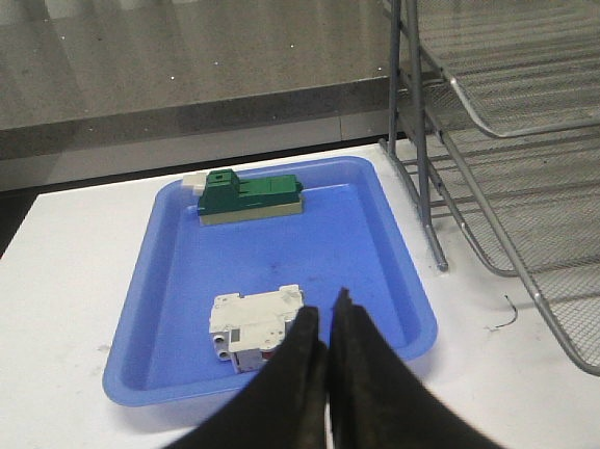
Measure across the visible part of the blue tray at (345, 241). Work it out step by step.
True span ≈ 25.7 cm
Opposite edges: (126, 299), (406, 250)
Span in the image = √((406 − 126)² + (299 − 250)²) = 284 px
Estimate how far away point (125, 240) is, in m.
0.585
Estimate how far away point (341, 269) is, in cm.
50.5
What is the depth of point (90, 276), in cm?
53.9
